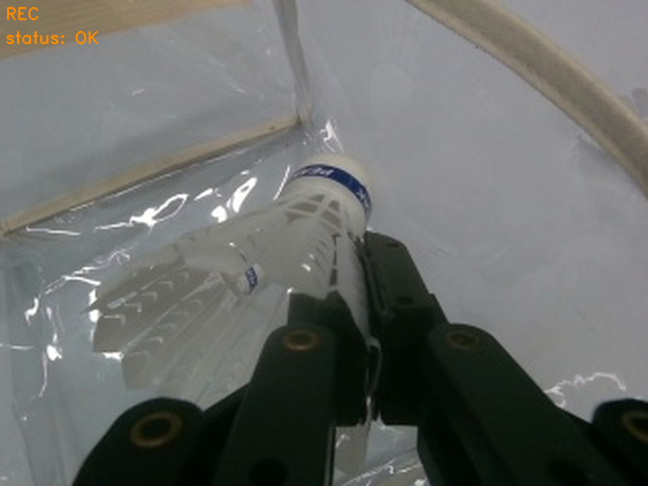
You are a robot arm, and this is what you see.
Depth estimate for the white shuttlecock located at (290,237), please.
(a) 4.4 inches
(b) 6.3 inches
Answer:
a
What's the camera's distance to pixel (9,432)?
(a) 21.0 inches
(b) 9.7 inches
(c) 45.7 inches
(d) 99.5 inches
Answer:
b
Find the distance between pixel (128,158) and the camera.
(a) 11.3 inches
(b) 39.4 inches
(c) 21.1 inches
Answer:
a
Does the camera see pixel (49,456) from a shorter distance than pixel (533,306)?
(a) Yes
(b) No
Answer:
a
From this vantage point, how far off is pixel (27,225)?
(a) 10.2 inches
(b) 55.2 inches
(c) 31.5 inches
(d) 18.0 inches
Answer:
a
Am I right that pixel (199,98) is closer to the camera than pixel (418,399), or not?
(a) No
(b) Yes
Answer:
a
